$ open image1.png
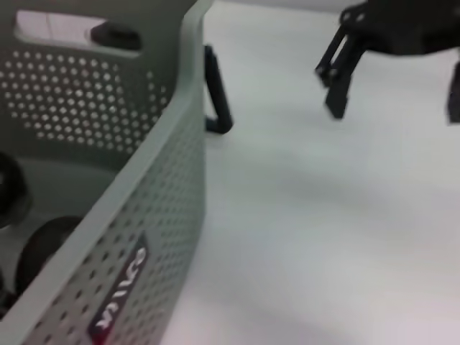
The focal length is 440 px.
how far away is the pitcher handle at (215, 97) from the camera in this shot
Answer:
42.4 cm
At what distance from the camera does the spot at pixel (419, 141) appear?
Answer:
48.2 cm
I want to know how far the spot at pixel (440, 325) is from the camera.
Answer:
30.5 cm
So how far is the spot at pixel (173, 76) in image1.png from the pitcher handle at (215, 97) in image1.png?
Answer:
9.4 cm
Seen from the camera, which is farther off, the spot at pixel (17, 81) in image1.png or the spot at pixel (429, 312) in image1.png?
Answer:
The spot at pixel (17, 81) in image1.png
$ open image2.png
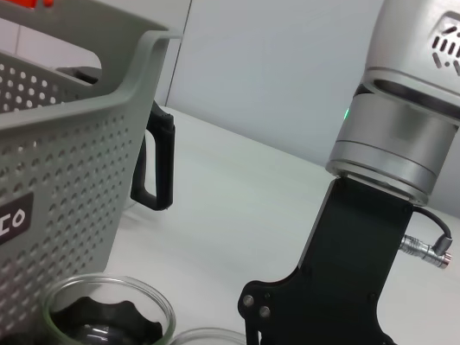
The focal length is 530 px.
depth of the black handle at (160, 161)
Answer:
48.1 cm
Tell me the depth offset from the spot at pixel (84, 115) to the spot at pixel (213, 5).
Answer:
61.8 cm
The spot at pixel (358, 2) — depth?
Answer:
81.5 cm
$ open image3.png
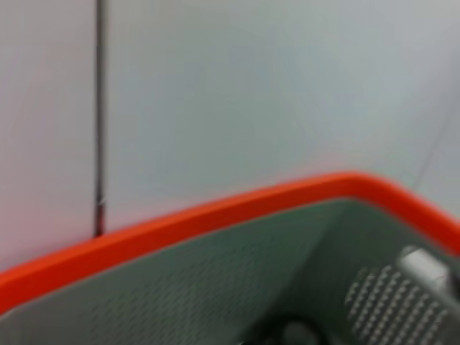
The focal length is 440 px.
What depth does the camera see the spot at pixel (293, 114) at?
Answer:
34.4 cm
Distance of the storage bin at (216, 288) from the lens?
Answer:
38.7 cm
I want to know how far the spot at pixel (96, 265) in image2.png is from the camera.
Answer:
36.8 cm
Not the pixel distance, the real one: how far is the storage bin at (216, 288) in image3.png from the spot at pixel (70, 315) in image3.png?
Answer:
12.9 cm
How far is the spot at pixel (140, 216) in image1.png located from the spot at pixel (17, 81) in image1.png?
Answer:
23.6 cm
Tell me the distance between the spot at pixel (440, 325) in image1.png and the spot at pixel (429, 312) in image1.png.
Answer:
1.2 cm
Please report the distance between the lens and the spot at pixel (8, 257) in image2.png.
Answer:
25.5 cm
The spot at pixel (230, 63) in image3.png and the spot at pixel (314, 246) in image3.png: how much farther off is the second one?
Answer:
15.4 cm
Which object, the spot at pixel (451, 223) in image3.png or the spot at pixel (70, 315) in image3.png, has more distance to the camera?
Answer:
The spot at pixel (451, 223) in image3.png
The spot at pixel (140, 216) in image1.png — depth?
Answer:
21.6 cm
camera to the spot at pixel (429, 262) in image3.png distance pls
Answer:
38.1 cm
